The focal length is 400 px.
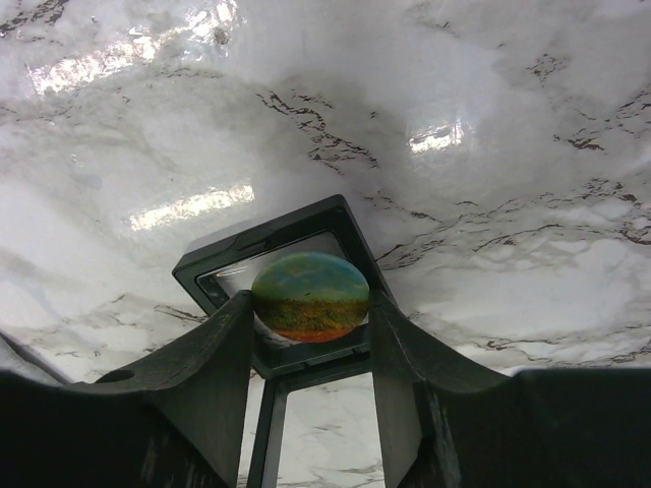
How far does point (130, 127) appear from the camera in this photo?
125 mm

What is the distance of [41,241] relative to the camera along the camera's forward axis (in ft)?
0.498

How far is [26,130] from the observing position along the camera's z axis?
12.6 centimetres

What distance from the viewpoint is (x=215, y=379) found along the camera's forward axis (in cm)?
9.1

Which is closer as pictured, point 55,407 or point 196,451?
point 55,407

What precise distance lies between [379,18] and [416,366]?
3.50 inches

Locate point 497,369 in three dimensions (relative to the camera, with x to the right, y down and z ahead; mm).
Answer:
(80, 59, 188)

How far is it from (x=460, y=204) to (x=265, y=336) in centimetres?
9.9

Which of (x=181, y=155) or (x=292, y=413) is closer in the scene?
(x=181, y=155)

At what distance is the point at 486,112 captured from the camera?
119 millimetres

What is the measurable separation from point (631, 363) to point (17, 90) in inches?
10.37

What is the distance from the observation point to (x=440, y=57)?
0.111m

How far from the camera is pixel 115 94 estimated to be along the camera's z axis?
0.119m

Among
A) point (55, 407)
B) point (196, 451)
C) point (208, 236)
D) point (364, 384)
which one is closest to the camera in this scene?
point (55, 407)

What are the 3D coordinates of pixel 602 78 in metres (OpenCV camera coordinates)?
(0.079, -0.048, 0.113)

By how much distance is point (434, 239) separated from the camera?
0.481ft

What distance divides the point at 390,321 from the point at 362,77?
0.070 m

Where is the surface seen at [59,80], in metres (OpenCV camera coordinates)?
(-0.080, -0.049, 0.117)

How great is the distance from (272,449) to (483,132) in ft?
0.455

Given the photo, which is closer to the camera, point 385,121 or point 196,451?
point 196,451

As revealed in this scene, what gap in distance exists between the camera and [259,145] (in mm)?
128

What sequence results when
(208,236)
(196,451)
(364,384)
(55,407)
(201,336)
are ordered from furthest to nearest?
(364,384), (208,236), (201,336), (196,451), (55,407)

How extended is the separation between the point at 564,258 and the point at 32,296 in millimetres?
217
